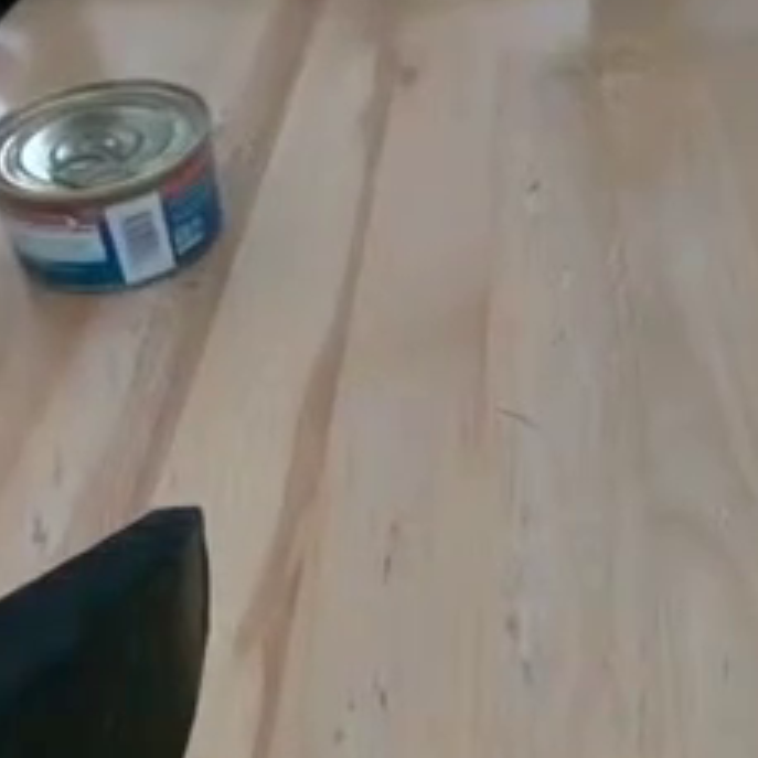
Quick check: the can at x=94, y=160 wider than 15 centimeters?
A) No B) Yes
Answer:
A) No
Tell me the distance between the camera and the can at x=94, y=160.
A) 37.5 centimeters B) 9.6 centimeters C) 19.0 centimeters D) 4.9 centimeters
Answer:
A) 37.5 centimeters
